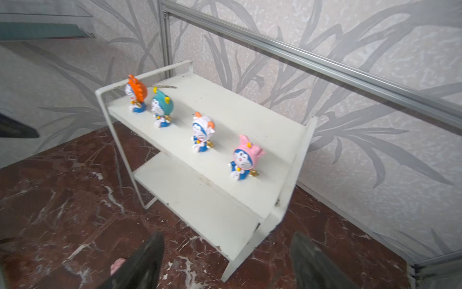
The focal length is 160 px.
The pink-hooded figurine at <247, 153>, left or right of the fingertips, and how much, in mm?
It comes to 26 mm to the right.
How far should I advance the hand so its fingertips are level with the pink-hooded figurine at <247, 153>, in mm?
I'd say 90 mm.
